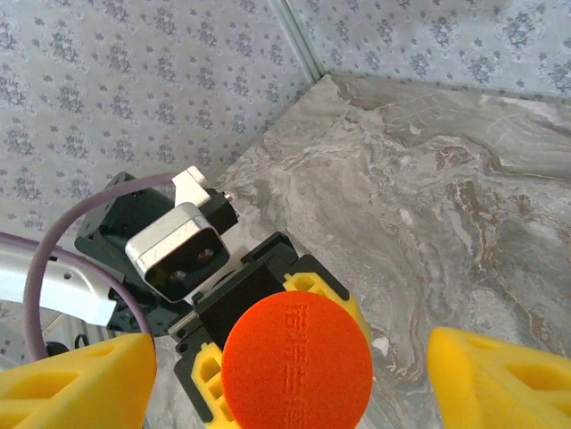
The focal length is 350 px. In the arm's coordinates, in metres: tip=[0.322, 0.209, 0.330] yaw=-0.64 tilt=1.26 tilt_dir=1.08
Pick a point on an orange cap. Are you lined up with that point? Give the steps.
Orange cap: pixel (298, 365)
Where the gripper would land if it went straight down: (322, 375)
Offset right in the image ≈ -0.007 m
Offset up in the image ≈ 0.003 m
Image right, in the arm's axes = (cos(yaw), sin(yaw)) = (cos(-0.64), sin(-0.64)) = (0.802, -0.597)
Image up, in the arm's axes = (-sin(yaw), cos(yaw)) = (0.597, 0.802)
Move = offset right × image right + offset up × image up = -0.007 × (0.802, -0.597) + 0.003 × (0.597, 0.802) = (-0.004, 0.007) m
Target = tip + move = (0.322, 0.209) + (-0.004, 0.007) = (0.318, 0.216) m
Distance to move = √((-0.004)² + 0.007²) = 0.008 m
Lined up (within 0.02 m)? 0.008 < 0.02, so yes
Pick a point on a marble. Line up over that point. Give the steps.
Marble: pixel (429, 194)
Where the gripper would land if it went straight down: (322, 375)
Offset right in the image ≈ 0.078 m
Offset up in the image ≈ 0.322 m
Image right, in the arm's axes = (cos(yaw), sin(yaw)) = (cos(-0.64), sin(-0.64)) = (0.802, -0.597)
Image up, in the arm's axes = (-sin(yaw), cos(yaw)) = (0.597, 0.802)
Move = offset right × image right + offset up × image up = 0.078 × (0.802, -0.597) + 0.322 × (0.597, 0.802) = (0.255, 0.212) m
Target = tip + move = (0.322, 0.209) + (0.255, 0.212) = (0.577, 0.421) m
Distance to move = √(0.255² + 0.212²) = 0.332 m
Lined up before moving (within 0.02 m)? 0.332 ≥ 0.02, so no
